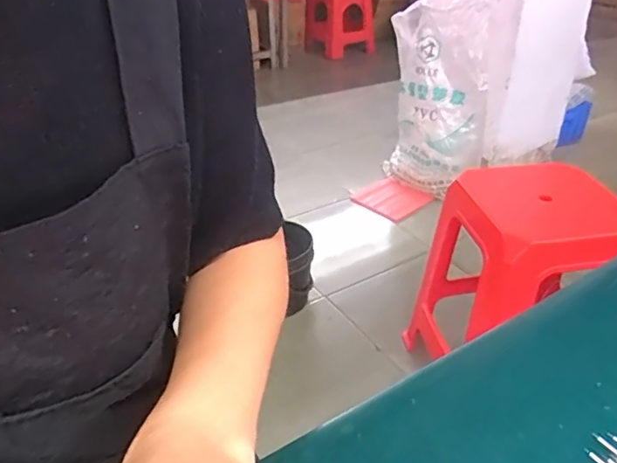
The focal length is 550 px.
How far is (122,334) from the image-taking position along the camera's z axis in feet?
0.861

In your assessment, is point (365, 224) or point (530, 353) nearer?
point (530, 353)

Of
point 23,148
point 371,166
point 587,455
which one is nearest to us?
point 23,148

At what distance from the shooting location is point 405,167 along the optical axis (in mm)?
1916

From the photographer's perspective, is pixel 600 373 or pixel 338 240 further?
pixel 338 240

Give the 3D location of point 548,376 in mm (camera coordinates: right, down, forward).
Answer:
(141, 85, 312)

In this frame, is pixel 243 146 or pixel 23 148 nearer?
pixel 23 148

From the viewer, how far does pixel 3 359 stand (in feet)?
0.738

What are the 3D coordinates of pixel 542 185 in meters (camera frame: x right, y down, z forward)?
(0.442, -0.086, 0.999)

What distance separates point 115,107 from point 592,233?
83.8 cm

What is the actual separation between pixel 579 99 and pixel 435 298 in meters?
1.376

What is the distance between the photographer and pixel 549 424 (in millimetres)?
284

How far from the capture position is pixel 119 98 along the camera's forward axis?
0.746 feet

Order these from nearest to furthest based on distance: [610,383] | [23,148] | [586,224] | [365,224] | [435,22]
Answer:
[23,148]
[610,383]
[586,224]
[435,22]
[365,224]

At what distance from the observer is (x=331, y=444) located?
0.889ft

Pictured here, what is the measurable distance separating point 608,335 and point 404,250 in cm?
130.2

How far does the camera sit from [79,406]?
268mm

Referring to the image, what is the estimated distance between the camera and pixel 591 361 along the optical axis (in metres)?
0.320

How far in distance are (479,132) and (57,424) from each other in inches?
64.17

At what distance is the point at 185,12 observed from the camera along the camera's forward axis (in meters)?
0.237

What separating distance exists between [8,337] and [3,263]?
0.131 ft

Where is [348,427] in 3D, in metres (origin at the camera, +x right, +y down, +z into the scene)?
(0.021, 0.100, 0.278)
